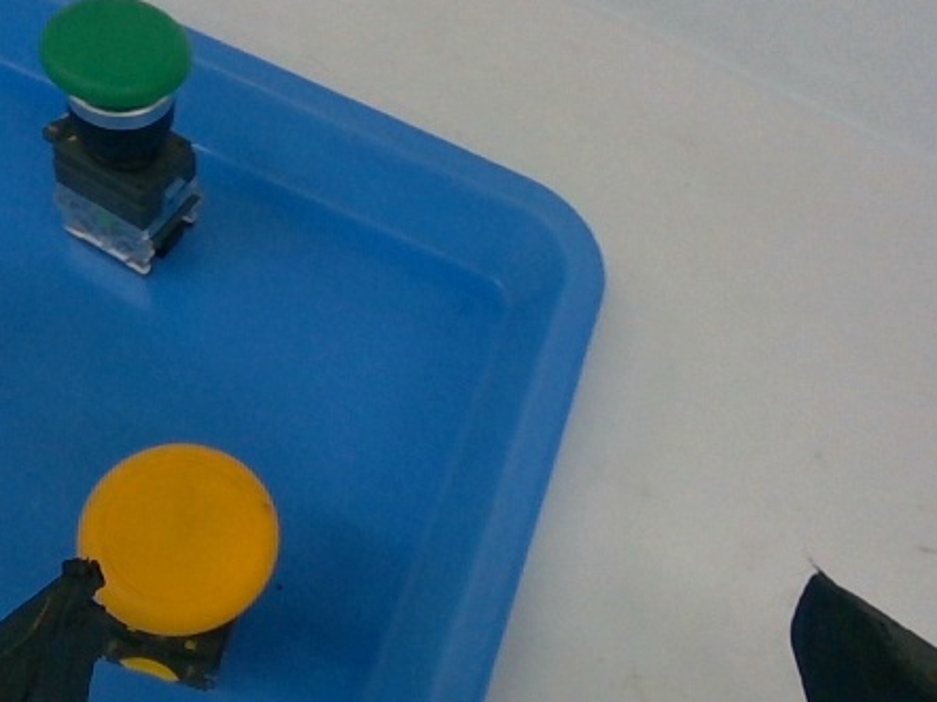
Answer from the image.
(1) Starting from the centre of the picture, which direction leads toward the yellow cap @ (179,529), right or left?
Solution: Left.
(2) If the camera pans left, will the yellow cap @ (179,529) drift toward the middle of the frame?
Solution: Yes.
(3) Would at least one of these be false in the camera view: 'the green button @ (113,51) is right of the gripper', 'the gripper is left of the green button @ (113,51)'?
Solution: Yes.
